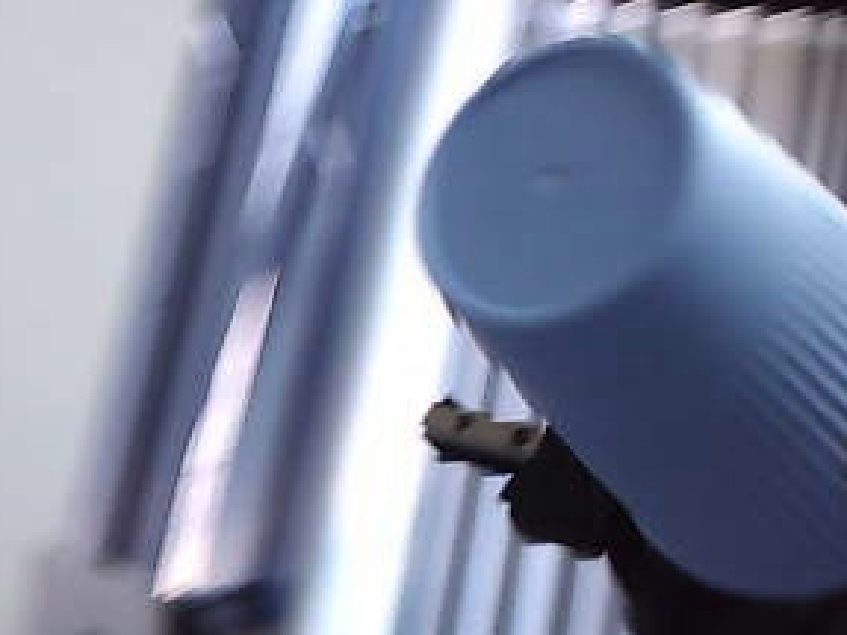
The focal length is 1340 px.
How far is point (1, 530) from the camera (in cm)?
152.6
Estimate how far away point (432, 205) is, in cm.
28.6
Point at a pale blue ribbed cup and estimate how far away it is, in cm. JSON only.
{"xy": [680, 296], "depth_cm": 24.5}
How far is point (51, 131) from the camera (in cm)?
145.6
